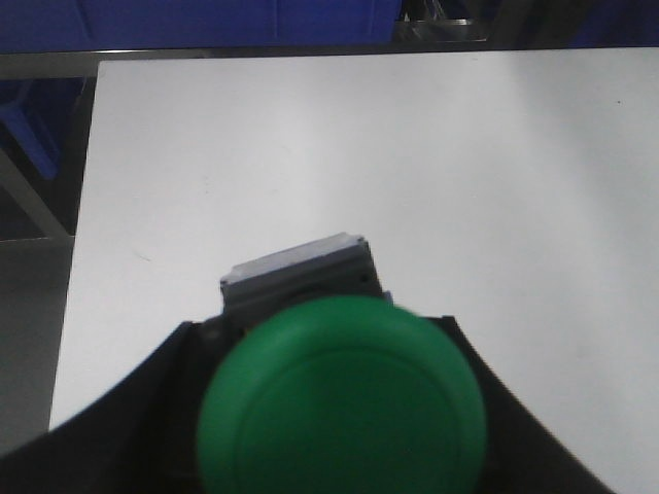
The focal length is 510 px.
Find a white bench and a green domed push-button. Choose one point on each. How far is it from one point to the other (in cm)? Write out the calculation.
White bench: pixel (412, 154), depth ≈ 44.3 cm
Green domed push-button: pixel (342, 407), depth ≈ 7.7 cm
Gap across the image ≈ 11.9 cm
Depth gap = 44.3 - 7.7 = 36.6 cm
Straight-line distance = √(gap across the image² + depth gap²) = √(11.9² + 36.6²) = 38.5 cm
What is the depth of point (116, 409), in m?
0.082
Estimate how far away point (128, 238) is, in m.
0.393
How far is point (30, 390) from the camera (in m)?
1.065
